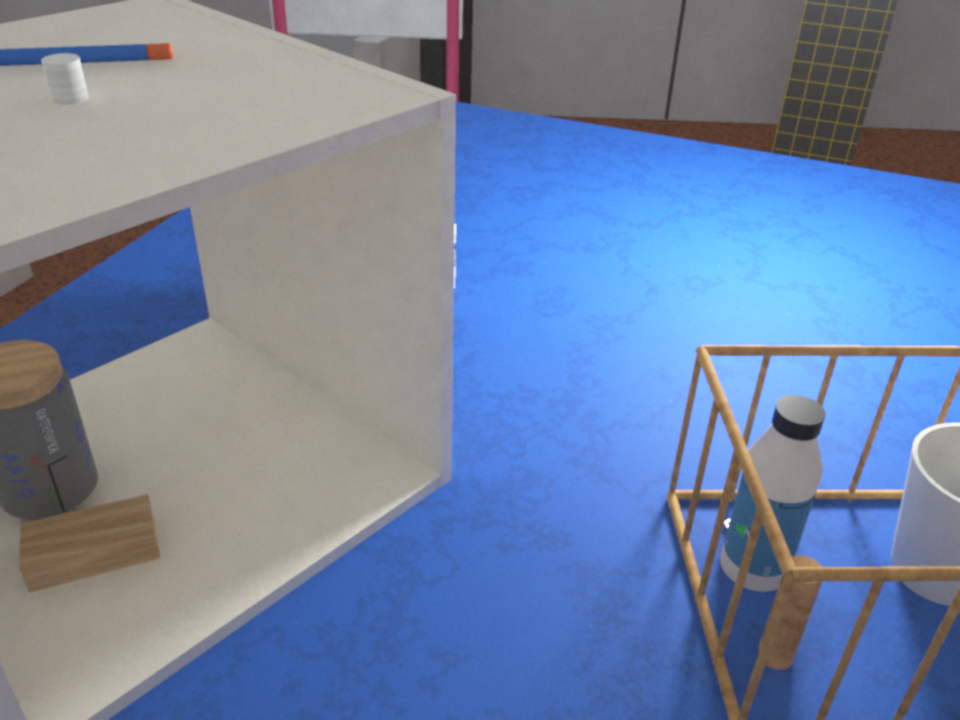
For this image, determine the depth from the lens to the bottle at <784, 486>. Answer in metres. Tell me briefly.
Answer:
Maybe 0.57 m.
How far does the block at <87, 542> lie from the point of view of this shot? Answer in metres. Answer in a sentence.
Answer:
It's roughly 0.60 m from the lens.
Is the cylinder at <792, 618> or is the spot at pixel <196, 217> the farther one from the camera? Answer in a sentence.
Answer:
It's the spot at pixel <196, 217>.
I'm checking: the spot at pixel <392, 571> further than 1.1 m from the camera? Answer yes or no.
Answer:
no
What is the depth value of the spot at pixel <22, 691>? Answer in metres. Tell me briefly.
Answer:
0.53 m from the camera.
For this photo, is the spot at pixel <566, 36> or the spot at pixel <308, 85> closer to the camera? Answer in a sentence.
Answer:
The spot at pixel <308, 85> sits closer.
